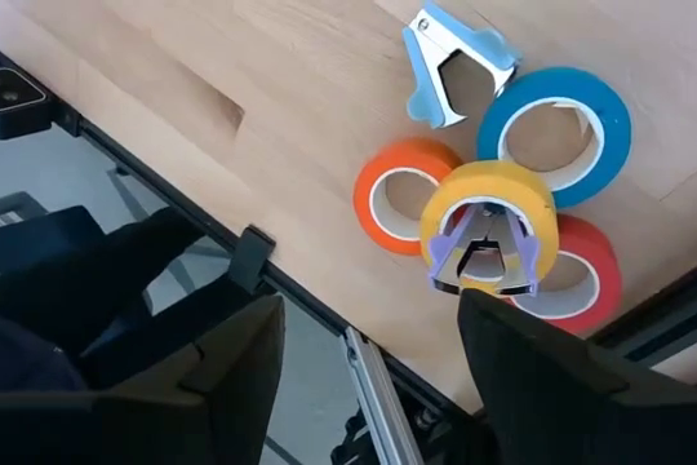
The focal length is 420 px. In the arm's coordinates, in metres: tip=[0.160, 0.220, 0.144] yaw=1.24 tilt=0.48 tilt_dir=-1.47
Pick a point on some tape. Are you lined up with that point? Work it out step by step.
Tape: at (492, 206)
Where the gripper would land: (455, 164)
Error right in the image ~ 0.020 m
Error up in the image ~ -0.015 m
Image right, in the arm's axes = (cos(yaw), sin(yaw)) = (cos(1.24), sin(1.24)) = (0.325, 0.946)
Image up, in the arm's axes = (-sin(yaw), cos(yaw)) = (-0.946, 0.325)
Move = error right * image right + error up * image up = 0.020 * (0.325, 0.946) + (-0.015) * (-0.946, 0.325) = (0.021, 0.014) m
Goal = tip + move = (0.160, 0.220) + (0.021, 0.014) = (0.181, 0.234) m
Distance to move = sqrt(0.021**2 + 0.014**2) = 0.025 m
Lined up (within 0.02 m)? 0.025 >= 0.02, so no
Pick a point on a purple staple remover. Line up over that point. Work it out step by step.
Purple staple remover: at (482, 252)
Where the gripper would land: (455, 164)
Error right in the image ~ 0.021 m
Error up in the image ~ -0.035 m
Image right, in the arm's axes = (cos(yaw), sin(yaw)) = (cos(1.24), sin(1.24)) = (0.325, 0.946)
Image up, in the arm's axes = (-sin(yaw), cos(yaw)) = (-0.946, 0.325)
Move = error right * image right + error up * image up = 0.021 * (0.325, 0.946) + (-0.035) * (-0.946, 0.325) = (0.040, 0.008) m
Goal = tip + move = (0.160, 0.220) + (0.040, 0.008) = (0.200, 0.228) m
Distance to move = sqrt(0.040**2 + 0.008**2) = 0.041 m
Lined up already (within 0.02 m)? 0.041 >= 0.02, so no
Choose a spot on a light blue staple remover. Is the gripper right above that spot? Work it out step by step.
Light blue staple remover: at (445, 65)
Where the gripper would land: (455, 164)
Error right in the image ~ -0.017 m
Error up in the image ~ 0.035 m
Image right, in the arm's axes = (cos(yaw), sin(yaw)) = (cos(1.24), sin(1.24)) = (0.325, 0.946)
Image up, in the arm's axes = (-sin(yaw), cos(yaw)) = (-0.946, 0.325)
Move = error right * image right + error up * image up = -0.017 * (0.325, 0.946) + 0.035 * (-0.946, 0.325) = (-0.039, -0.005) m
Goal = tip + move = (0.160, 0.220) + (-0.039, -0.005) = (0.121, 0.215) m
Distance to move = sqrt((-0.039)**2 + (-0.005)**2) = 0.039 m
Lined up (within 0.02 m)? 0.039 >= 0.02, so no
